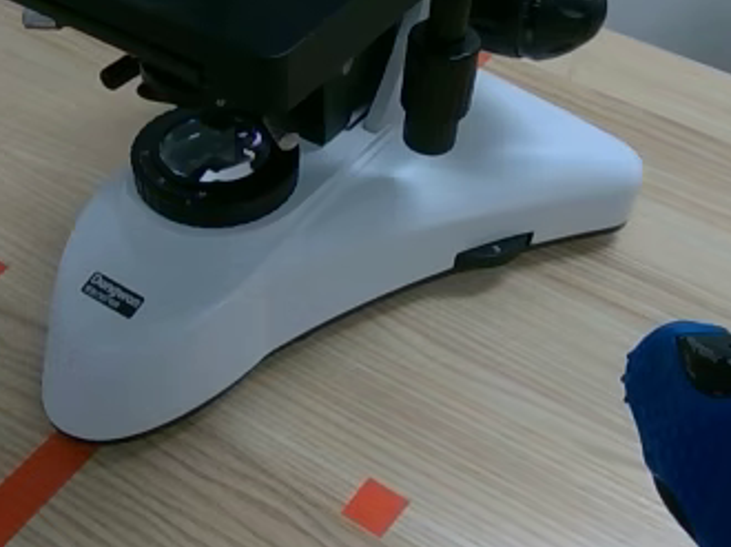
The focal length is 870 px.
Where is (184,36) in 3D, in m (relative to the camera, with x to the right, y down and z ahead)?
(-0.044, -0.058, 0.216)

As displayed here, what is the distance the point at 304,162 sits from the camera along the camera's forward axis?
0.358m

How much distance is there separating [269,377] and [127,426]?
6.8 cm

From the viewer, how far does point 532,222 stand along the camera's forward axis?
41.0 centimetres

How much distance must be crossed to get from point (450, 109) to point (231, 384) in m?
0.138

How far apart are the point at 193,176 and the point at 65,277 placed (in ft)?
0.207

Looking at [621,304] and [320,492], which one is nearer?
[320,492]

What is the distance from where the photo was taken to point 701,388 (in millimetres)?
101

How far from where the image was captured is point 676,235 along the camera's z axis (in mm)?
455

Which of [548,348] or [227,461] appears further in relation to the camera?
[548,348]

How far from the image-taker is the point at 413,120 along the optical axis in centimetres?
33.9

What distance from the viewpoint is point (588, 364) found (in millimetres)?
391

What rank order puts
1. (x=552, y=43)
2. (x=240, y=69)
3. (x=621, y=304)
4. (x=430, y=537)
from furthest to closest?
(x=621, y=304) → (x=552, y=43) → (x=430, y=537) → (x=240, y=69)

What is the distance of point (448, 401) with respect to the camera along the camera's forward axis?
37.1cm

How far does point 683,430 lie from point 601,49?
51.5 cm

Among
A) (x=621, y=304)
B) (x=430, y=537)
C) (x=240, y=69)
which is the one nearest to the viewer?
(x=240, y=69)

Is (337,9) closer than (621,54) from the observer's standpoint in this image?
Yes

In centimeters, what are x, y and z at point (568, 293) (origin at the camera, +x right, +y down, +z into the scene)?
(9.8, 1.0, 42.0)

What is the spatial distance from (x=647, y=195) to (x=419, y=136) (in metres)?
0.190

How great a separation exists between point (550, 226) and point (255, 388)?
160 millimetres

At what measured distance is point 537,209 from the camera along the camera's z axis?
0.406 meters

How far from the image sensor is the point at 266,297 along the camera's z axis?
336 mm

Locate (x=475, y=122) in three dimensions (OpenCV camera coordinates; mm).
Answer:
(51, -69, 407)
